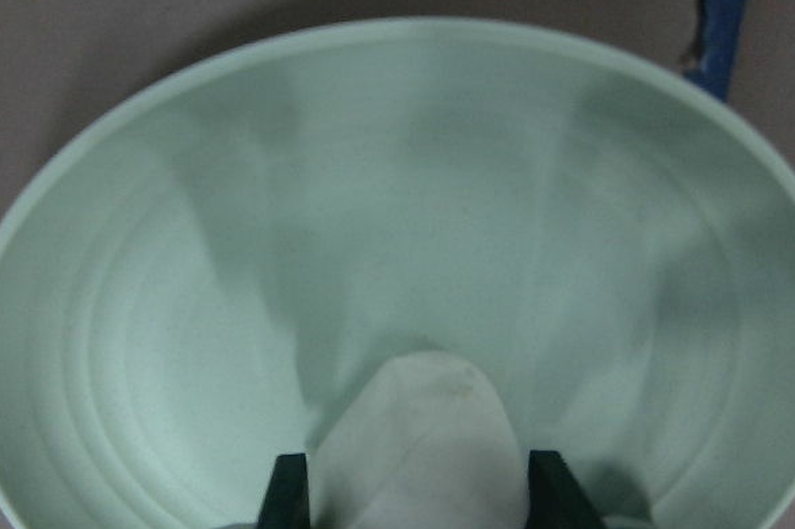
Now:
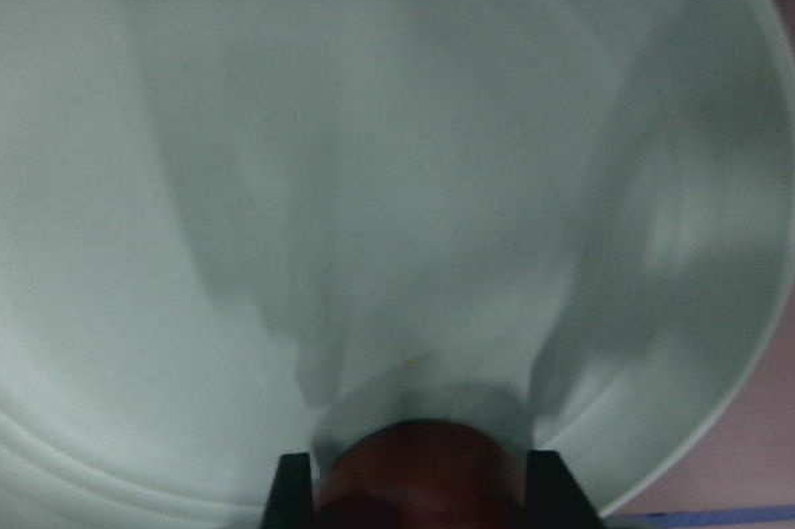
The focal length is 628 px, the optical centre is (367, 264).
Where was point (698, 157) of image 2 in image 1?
[744, 268]
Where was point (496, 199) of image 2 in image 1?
[570, 309]
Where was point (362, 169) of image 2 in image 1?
[454, 294]
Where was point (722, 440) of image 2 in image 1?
out of view
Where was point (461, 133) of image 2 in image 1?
[535, 260]
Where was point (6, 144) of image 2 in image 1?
[176, 298]
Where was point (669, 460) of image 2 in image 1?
out of view
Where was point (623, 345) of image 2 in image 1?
[701, 427]
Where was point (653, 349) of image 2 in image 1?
[729, 430]
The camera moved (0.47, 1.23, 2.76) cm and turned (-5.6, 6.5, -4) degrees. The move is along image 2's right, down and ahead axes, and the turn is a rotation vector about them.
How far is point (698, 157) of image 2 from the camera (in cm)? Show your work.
In image 1: (744, 268)
Lens distortion: small
With the camera's turn undone = (744, 268) rotated by (5.6, -6.5, 4) degrees = (655, 230)
Disparity in y = 230 - 157 = 73 px
Pixels from centre = 230 - 264 = -34 px
Depth = (focal length · move down - pixels from centre · move ahead) / disparity = (628 · 1.23 - (-34) · 2.76) / 73 = (772.44 - (-93.84)) / 73 = 866.28 / 73 = 11.9 cm
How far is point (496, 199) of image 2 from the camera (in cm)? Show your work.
In image 1: (570, 309)
Lens distortion: small
With the camera's turn undone = (570, 309) rotated by (5.6, -6.5, 4) degrees = (492, 258)
Disparity in y = 258 - 199 = 59 px
Pixels from centre = 258 - 264 = -6 px
Depth = (focal length · move down - pixels from centre · move ahead) / disparity = (628 · 1.23 - (-6) · 2.76) / 59 = (772.44 - (-16.56)) / 59 = 789 / 59 = 13.4 cm
